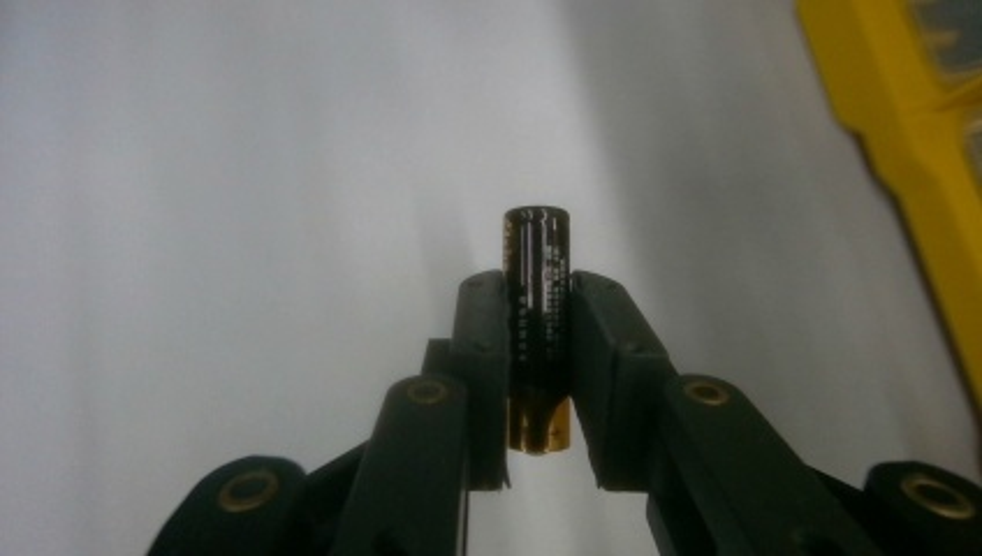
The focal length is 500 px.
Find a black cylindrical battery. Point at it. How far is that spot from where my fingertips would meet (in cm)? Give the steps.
Where the fingertips would meet: pixel (529, 316), depth ≈ 11.2 cm
Black cylindrical battery: pixel (536, 225), depth ≈ 8.8 cm
Ahead = object depth - fingertip depth = 8.8 - 11.2 = -2.4 cm
Right of the fingertips ≈ -0.1 cm
Down from the fingertips ≈ -1.8 cm
Straight-line distance = √(ahead² + right² + down²) = √((-2.4)² + (-0.1)² + (-1.8)²) = 3.0 cm
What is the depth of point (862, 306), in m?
0.16
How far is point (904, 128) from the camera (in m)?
0.15
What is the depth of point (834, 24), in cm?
17.0
